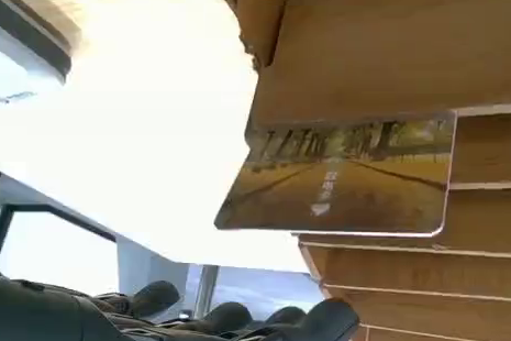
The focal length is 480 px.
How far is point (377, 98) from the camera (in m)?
0.121
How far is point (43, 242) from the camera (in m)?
3.319
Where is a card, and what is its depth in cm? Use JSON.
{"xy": [342, 174], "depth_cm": 11.3}
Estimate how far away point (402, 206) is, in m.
0.098
